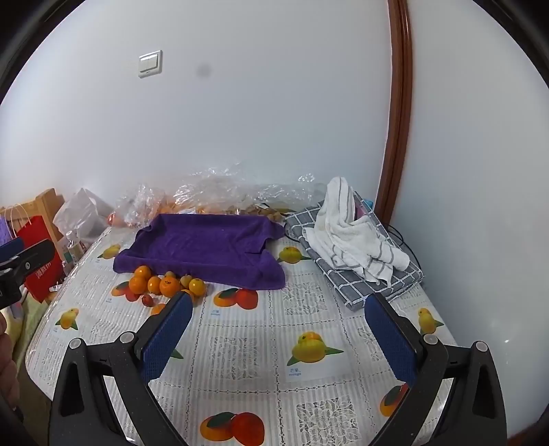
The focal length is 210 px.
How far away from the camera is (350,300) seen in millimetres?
350

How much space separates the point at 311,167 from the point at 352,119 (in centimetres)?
21.0

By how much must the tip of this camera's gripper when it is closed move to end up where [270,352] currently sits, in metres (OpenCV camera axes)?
(-0.014, 0.143, 0.154)

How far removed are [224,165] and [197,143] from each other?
0.12m

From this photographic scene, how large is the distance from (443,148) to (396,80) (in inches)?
10.99

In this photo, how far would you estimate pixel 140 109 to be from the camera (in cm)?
49.0

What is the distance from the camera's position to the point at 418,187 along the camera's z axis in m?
0.52

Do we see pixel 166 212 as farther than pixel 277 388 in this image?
Yes

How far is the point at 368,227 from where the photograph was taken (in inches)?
16.62

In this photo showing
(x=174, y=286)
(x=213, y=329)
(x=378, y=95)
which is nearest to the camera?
(x=213, y=329)

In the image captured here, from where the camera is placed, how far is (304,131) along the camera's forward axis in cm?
58.2

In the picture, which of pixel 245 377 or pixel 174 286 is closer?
pixel 245 377

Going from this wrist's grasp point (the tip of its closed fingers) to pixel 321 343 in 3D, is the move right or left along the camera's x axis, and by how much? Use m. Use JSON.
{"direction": "right", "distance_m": 0.066}

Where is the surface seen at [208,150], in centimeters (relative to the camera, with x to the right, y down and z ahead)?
(-21.7, -25.7, 59.2)

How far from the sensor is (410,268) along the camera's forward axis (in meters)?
0.41

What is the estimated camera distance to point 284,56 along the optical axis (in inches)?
17.78

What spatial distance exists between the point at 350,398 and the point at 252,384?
0.455 ft

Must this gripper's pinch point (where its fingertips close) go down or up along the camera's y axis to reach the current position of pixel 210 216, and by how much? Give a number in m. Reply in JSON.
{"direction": "up", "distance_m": 0.082}

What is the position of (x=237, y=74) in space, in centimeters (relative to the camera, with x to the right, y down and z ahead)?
(-11.8, -46.0, 47.6)

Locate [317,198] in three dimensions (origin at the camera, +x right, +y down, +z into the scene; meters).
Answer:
(0.110, -0.100, 0.587)

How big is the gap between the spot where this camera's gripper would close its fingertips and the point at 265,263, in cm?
27.5

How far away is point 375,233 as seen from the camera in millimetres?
435

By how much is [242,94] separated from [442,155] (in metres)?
0.58

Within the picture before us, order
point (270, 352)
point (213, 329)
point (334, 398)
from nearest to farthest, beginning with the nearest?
1. point (334, 398)
2. point (270, 352)
3. point (213, 329)

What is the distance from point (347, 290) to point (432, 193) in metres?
0.38

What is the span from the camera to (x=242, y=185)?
0.60 metres

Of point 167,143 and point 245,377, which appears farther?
point 167,143
